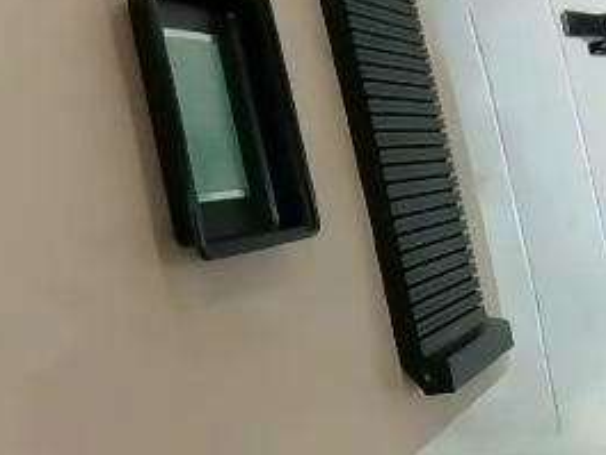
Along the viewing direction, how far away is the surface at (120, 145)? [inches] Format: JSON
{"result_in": 18.9}
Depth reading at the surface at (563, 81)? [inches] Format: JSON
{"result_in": 71.2}
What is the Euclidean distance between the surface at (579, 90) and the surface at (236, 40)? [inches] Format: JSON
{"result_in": 54.7}
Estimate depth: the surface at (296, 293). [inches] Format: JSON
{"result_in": 23.9}
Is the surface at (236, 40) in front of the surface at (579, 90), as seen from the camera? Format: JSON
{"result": true}
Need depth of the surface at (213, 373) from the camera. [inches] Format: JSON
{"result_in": 20.2}
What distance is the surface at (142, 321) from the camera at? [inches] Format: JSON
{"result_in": 18.4}
